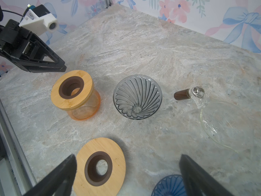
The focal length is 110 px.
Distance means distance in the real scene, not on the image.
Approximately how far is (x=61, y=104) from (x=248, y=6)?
59.5 cm

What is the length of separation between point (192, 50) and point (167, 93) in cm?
21.2

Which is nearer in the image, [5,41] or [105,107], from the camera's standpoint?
[5,41]

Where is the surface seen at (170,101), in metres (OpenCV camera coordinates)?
(0.117, 0.009, 0.327)

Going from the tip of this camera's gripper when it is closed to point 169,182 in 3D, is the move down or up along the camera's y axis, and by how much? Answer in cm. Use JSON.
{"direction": "down", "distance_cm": 8.3}

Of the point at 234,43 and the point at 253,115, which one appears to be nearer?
the point at 253,115

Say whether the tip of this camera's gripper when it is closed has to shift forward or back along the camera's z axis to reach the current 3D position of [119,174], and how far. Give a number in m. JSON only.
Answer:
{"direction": "forward", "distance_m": 0.135}

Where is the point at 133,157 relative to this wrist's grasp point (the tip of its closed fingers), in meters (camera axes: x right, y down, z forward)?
(0.009, 0.084, 0.171)

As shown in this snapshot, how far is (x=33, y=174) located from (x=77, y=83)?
0.234 m

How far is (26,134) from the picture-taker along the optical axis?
312 mm

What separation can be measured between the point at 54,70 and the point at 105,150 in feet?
0.742

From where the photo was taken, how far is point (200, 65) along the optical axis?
38.0cm

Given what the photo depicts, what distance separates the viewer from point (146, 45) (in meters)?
0.451

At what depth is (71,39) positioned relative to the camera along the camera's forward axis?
1.699ft

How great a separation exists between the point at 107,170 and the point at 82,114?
16.0cm

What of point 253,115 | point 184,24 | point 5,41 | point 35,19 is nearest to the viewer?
point 5,41

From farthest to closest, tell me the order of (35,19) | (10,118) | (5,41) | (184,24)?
1. (184,24)
2. (10,118)
3. (35,19)
4. (5,41)

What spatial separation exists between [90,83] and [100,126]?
11.9cm

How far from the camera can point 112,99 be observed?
344 mm

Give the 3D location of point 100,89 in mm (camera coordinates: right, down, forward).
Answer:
(-102, -28, 368)

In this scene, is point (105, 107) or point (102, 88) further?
point (102, 88)

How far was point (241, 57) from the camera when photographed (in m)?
0.381

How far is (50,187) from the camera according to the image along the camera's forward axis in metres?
0.071

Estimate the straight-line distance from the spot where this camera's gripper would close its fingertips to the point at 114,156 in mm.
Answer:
170

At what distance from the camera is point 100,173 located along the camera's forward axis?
25.3 cm

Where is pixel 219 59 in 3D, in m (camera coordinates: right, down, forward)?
(0.307, -0.125, 0.386)

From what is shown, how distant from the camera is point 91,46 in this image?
48.0 cm
